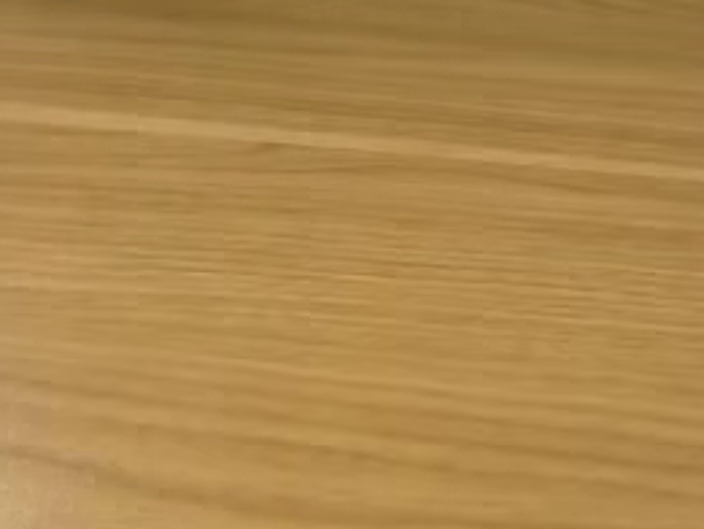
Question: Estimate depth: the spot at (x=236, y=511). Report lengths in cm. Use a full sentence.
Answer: Along the camera's viewing axis, the spot at (x=236, y=511) is 27.4 centimeters out.

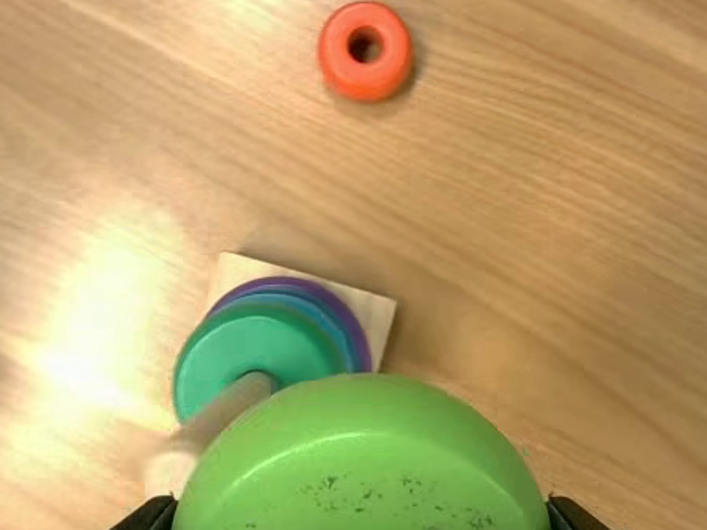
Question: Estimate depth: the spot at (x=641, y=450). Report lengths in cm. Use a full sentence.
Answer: Along the camera's viewing axis, the spot at (x=641, y=450) is 29.5 centimeters out.

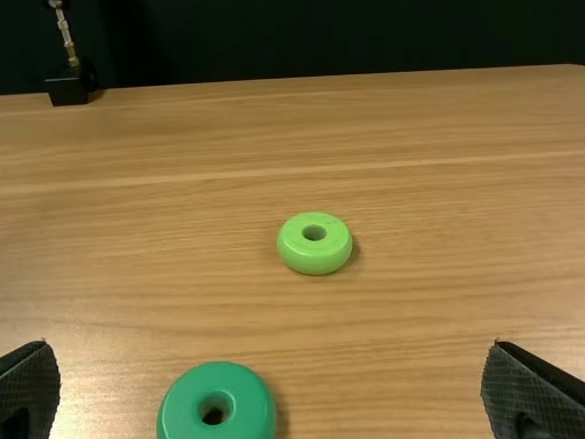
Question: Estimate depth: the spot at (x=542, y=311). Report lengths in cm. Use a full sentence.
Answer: Along the camera's viewing axis, the spot at (x=542, y=311) is 28.8 centimeters out.

